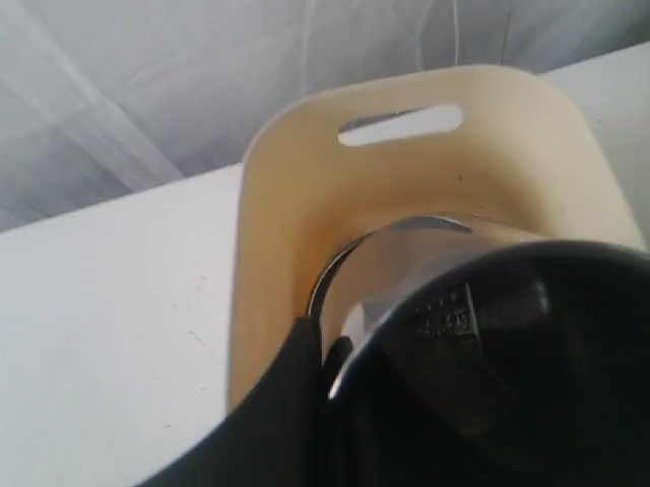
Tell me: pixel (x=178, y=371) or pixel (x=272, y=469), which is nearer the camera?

Pixel (x=272, y=469).

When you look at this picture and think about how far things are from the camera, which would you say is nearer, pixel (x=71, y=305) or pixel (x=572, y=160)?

Pixel (x=572, y=160).

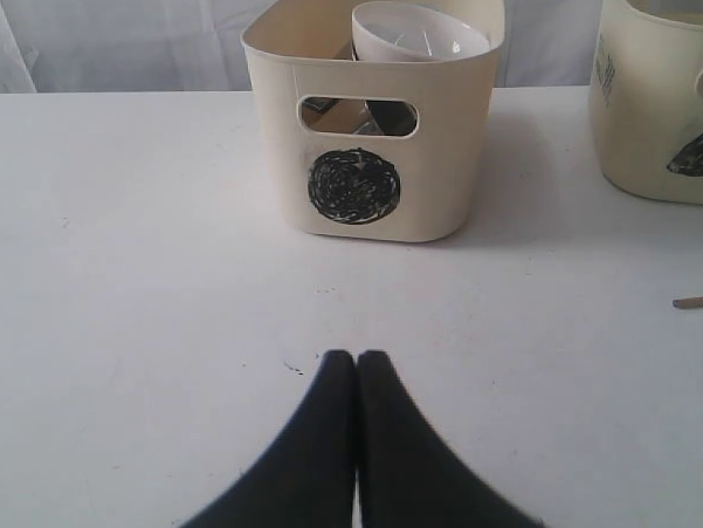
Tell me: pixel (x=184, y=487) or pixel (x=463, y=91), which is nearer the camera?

Pixel (x=184, y=487).

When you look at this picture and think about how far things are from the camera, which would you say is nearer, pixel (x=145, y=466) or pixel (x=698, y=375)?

Pixel (x=145, y=466).

